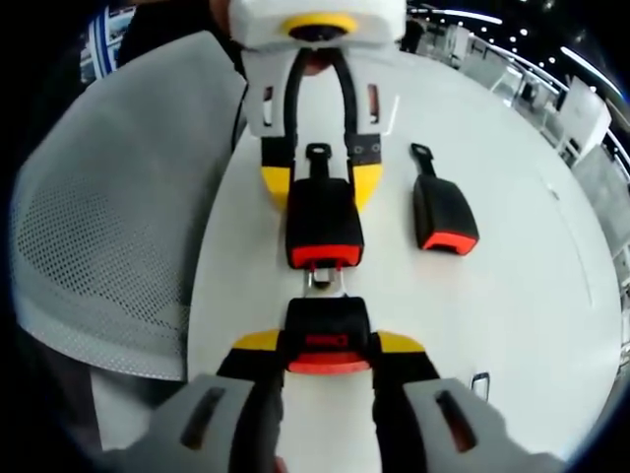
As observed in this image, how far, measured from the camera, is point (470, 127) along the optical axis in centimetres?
30.0

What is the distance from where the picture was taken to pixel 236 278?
5.83 inches

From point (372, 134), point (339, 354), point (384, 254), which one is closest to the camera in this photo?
point (339, 354)

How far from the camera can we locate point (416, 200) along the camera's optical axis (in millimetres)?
173

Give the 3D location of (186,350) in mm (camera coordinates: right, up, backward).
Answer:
(-109, -87, -125)

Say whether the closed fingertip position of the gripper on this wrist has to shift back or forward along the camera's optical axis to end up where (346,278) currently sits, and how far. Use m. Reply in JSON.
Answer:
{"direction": "forward", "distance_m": 0.024}

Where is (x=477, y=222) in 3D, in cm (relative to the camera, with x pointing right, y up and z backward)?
(16.6, 2.1, -17.7)

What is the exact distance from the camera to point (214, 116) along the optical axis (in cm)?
23.2

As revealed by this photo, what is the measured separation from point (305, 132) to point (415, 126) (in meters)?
0.175

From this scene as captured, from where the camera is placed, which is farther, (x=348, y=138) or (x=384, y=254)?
(x=384, y=254)

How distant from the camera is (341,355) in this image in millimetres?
99

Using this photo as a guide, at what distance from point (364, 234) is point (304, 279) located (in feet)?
0.201

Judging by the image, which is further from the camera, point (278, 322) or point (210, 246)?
point (210, 246)

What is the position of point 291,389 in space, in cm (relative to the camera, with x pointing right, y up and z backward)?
(-2.0, -9.6, -11.0)

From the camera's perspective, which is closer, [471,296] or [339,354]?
[339,354]

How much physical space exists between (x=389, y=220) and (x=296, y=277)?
9.3 cm

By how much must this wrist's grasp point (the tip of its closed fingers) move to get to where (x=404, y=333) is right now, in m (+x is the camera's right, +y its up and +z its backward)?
(0.053, -0.002, -0.003)

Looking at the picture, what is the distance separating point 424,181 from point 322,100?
0.850ft

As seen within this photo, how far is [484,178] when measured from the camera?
0.216 metres

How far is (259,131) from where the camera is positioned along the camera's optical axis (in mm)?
118

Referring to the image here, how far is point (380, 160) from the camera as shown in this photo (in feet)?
0.451

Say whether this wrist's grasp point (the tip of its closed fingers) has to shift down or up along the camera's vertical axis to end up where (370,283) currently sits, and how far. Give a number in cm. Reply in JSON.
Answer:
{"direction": "up", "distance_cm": 3.2}

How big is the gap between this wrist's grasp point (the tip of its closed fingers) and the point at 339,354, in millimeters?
26

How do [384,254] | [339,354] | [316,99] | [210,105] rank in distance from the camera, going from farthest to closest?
[316,99]
[210,105]
[384,254]
[339,354]

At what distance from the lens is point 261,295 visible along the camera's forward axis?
142mm

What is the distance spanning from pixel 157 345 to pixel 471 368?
0.237 meters

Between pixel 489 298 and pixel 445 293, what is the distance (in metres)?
0.053
